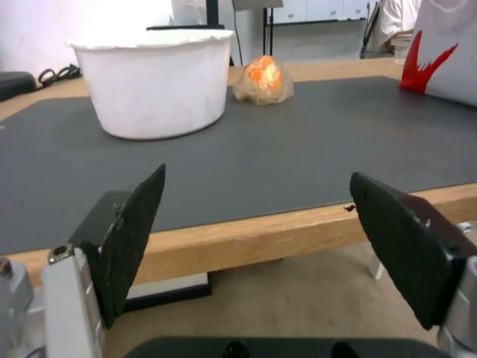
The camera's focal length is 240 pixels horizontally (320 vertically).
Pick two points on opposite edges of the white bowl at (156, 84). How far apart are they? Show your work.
Real size ≈ 18.3 cm
Opposite edges: (89, 90), (226, 78)
Size in pixels = sqrt((226 - 89)^2 + (90 - 78)^2) = 138 px
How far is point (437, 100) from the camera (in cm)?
44.8
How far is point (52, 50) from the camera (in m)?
0.68
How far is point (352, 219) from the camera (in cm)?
21.7
